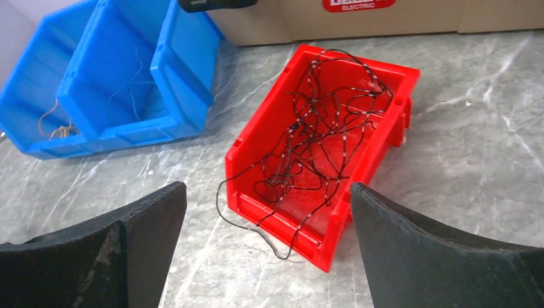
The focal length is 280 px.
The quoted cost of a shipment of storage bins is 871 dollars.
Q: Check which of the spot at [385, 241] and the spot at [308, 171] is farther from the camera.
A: the spot at [308, 171]
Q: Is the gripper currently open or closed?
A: The gripper is open.
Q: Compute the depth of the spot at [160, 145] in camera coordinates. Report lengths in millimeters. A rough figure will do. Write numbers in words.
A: four hundred eight millimetres
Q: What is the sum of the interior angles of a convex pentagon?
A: The interior angles of a convex pentagon sum to 540 degrees.
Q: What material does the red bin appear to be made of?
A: Moulded plastic
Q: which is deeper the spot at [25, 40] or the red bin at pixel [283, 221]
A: the spot at [25, 40]
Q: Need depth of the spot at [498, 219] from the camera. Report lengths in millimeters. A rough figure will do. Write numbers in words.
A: two hundred thirty-one millimetres
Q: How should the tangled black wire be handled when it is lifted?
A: Slowly, to avoid snagging
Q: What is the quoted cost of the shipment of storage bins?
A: 871 dollars
